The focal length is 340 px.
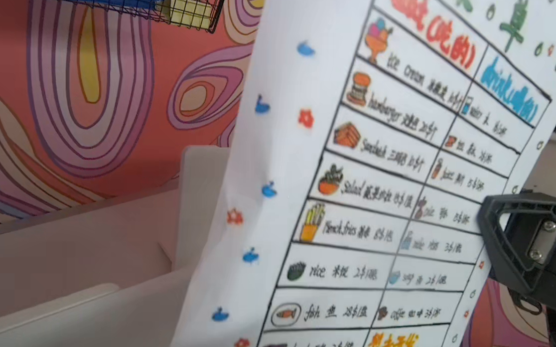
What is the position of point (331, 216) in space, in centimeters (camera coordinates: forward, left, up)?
(12.8, -2.1, -1.6)

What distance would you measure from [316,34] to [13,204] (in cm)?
62.9

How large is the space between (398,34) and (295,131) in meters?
0.046

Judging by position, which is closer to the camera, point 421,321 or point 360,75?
point 360,75

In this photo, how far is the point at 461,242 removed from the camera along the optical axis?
18.5 centimetres

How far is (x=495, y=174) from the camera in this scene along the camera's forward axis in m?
0.178

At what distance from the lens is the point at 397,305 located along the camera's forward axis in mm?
171

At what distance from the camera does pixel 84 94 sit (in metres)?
0.548

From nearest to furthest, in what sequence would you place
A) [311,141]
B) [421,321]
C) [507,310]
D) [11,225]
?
[311,141] < [421,321] < [11,225] < [507,310]

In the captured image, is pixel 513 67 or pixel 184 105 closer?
pixel 513 67

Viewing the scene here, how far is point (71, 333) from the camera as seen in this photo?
0.167 m

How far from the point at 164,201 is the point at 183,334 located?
0.613 meters

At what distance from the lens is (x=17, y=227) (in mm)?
540

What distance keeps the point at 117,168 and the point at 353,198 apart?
626mm

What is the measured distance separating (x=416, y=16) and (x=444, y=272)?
0.133m

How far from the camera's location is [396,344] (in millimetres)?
181

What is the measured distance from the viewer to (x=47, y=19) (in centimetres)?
46.5

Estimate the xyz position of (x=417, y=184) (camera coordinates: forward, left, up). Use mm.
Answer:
(148, -62, -5)

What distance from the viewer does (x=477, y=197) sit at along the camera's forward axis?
178 millimetres

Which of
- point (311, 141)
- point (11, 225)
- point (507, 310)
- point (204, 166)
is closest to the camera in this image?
point (311, 141)

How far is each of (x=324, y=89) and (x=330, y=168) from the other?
0.027 metres

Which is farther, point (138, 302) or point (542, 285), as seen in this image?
point (542, 285)

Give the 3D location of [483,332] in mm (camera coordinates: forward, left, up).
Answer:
(656, -424, -307)
